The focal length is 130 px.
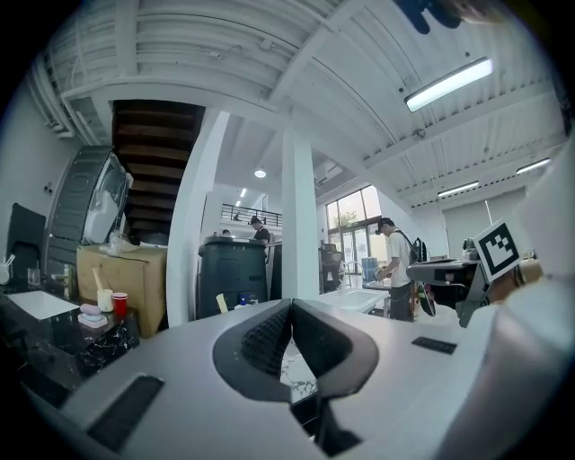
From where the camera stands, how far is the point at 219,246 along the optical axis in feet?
3.24

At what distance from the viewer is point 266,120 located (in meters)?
1.28

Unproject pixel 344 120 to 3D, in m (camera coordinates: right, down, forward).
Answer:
(0.754, -1.506, 1.465)

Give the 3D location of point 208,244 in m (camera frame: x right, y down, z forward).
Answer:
(-0.626, 0.105, 0.968)

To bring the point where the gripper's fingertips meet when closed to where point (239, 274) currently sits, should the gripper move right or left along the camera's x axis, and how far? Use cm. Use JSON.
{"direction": "left", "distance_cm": 40.4}

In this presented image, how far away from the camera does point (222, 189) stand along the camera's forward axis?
5.69 metres

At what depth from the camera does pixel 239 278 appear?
1.02m

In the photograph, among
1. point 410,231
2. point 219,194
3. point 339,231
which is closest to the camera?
point 219,194

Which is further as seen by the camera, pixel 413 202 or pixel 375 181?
pixel 413 202

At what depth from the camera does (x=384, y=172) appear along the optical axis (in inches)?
95.17

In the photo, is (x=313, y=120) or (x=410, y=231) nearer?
(x=313, y=120)

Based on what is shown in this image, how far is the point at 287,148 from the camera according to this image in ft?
4.25

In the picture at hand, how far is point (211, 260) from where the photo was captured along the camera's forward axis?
94.2 centimetres

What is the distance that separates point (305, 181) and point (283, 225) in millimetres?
441

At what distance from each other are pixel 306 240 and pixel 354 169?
1.80m

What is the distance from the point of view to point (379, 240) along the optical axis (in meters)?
4.99

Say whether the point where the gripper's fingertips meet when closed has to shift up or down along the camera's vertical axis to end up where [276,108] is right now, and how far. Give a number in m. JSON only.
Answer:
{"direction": "up", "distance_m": 1.393}

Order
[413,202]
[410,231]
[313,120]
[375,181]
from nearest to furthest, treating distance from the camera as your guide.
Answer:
[313,120] < [375,181] < [413,202] < [410,231]

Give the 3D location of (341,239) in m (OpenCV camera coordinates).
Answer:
(2.438, 0.372, 6.014)

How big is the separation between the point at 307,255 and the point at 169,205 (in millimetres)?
2447

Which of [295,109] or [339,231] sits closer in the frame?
[295,109]

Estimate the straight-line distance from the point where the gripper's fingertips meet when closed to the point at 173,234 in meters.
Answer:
1.02

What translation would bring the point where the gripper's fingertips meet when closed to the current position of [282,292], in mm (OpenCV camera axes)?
(-63, 467, 985)

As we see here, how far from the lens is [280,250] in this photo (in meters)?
1.43

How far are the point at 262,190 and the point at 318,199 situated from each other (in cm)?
273.8

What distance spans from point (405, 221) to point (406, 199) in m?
1.19

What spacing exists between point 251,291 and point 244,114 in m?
1.81
